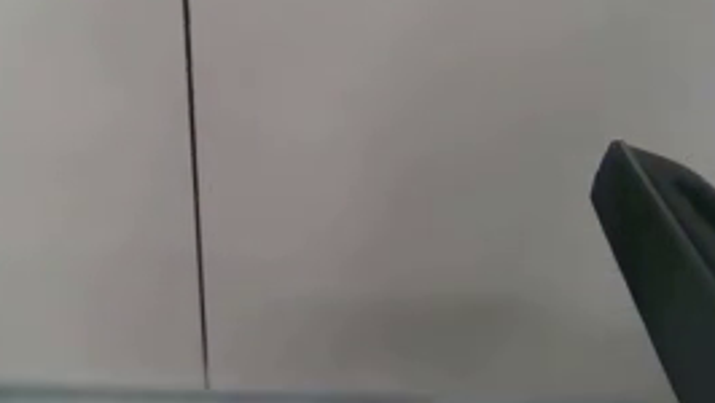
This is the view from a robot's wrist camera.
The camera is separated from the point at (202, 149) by 0.498 m.
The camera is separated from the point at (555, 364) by 0.718 m.
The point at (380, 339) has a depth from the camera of 0.671 m.
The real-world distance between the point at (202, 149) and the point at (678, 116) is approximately 0.265 m.
